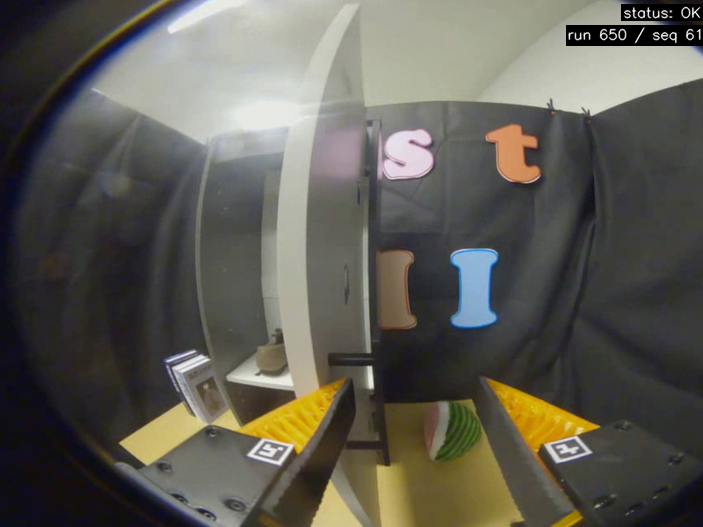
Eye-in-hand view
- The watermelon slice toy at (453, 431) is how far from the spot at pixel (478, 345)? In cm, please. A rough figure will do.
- 39 cm
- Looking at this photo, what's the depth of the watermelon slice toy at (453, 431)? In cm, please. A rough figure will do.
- 56 cm
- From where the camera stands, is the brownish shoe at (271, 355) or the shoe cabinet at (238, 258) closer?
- the brownish shoe
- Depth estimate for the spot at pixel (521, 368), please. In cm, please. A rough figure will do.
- 80 cm
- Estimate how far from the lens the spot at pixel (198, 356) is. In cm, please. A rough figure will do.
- 82 cm
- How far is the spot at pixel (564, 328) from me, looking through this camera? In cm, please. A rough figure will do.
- 74 cm
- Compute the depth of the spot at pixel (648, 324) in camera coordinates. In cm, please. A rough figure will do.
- 37 cm
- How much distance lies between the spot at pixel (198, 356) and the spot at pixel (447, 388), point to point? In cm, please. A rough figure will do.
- 95 cm
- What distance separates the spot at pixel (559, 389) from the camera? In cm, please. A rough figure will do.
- 73 cm
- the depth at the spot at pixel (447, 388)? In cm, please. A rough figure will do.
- 89 cm
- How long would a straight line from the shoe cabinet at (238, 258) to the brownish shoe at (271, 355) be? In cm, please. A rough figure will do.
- 30 cm
